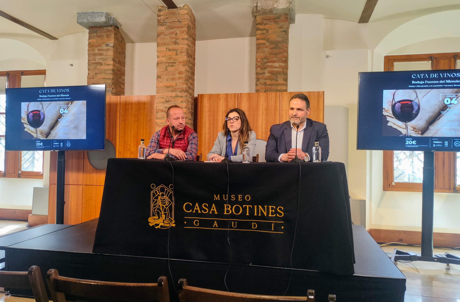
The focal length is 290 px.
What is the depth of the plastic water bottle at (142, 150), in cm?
246.1
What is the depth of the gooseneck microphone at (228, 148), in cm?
191.2
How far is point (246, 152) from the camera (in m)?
2.041
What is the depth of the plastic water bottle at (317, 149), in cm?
204.9
